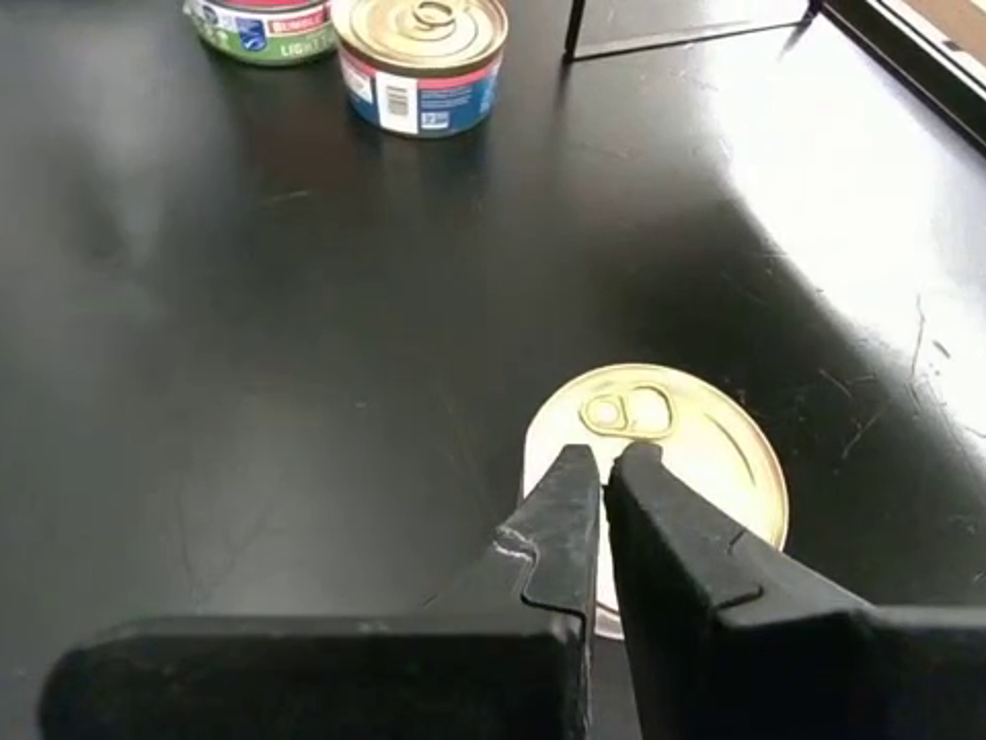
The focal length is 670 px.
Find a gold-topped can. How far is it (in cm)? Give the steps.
Position in the image: (422, 44)
Edge pixels: (344, 68), (498, 68)
Size in pixels = 498 - 344 = 154 px
Physical size ~ 7.4 cm
Distance = focal length * physical size / size in pixels = 670 * 7.4 / 154 = 32.2 cm
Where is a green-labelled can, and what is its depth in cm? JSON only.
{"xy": [272, 38], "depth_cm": 33.9}
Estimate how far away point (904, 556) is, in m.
0.255
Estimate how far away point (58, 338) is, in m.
0.251
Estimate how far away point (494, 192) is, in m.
0.329
